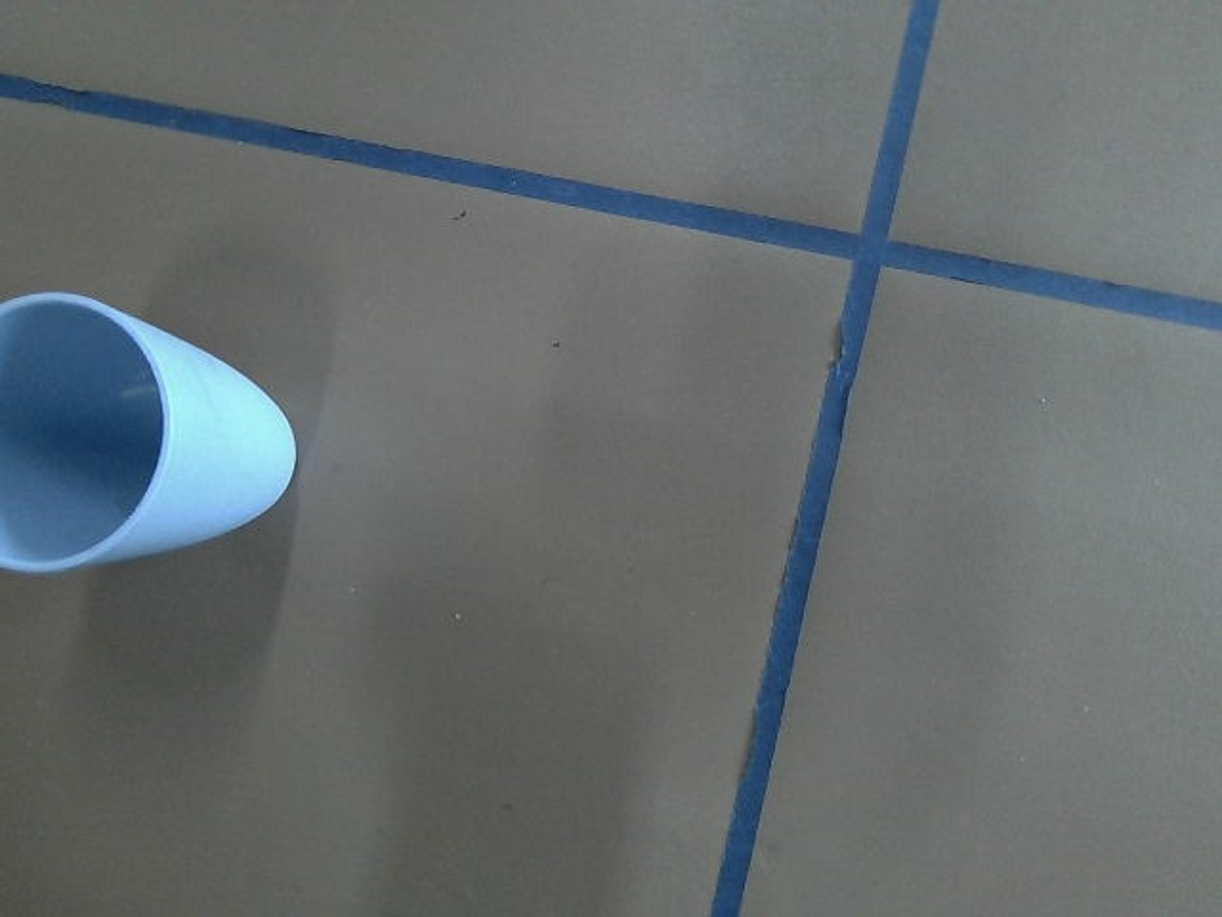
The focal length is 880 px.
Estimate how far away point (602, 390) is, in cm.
33.9
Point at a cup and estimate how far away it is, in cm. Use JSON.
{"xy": [142, 447], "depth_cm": 33.1}
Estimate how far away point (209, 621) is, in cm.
34.7
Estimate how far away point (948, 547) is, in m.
0.324
